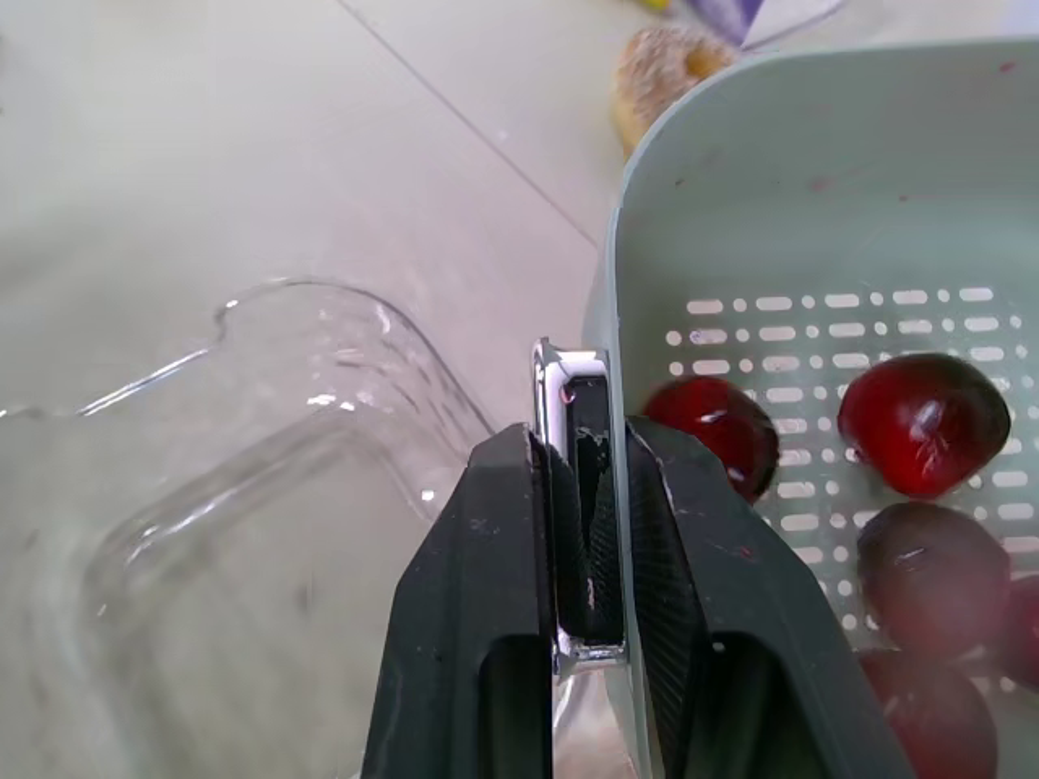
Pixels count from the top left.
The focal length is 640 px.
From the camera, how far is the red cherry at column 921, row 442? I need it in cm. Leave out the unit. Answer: 13.0
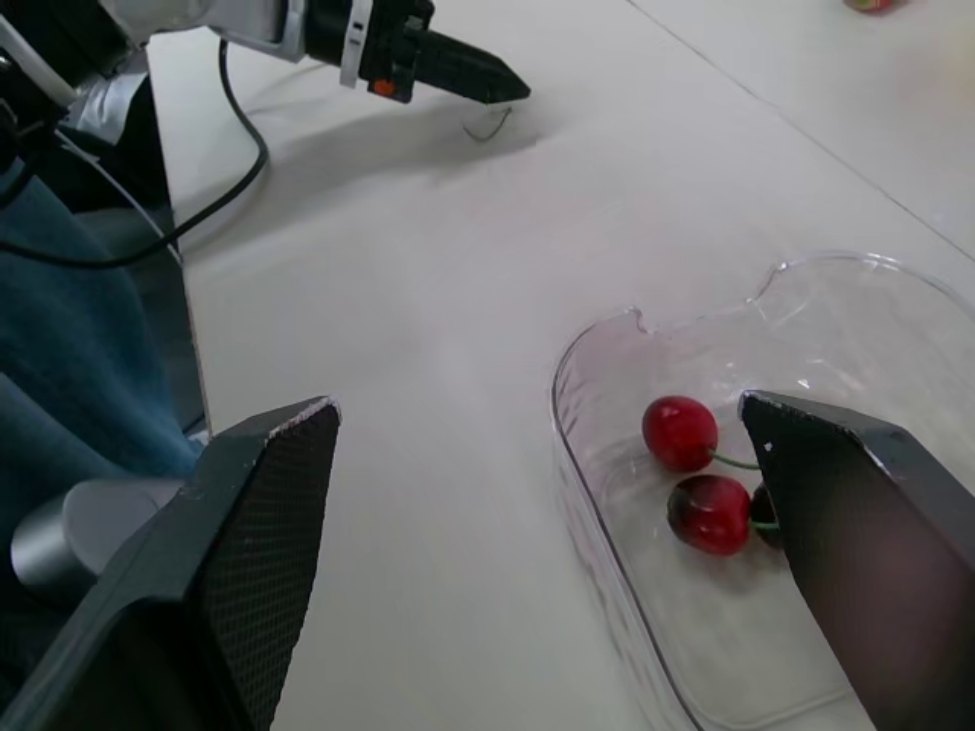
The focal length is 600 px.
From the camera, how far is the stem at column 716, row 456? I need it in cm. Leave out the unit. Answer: 25.1
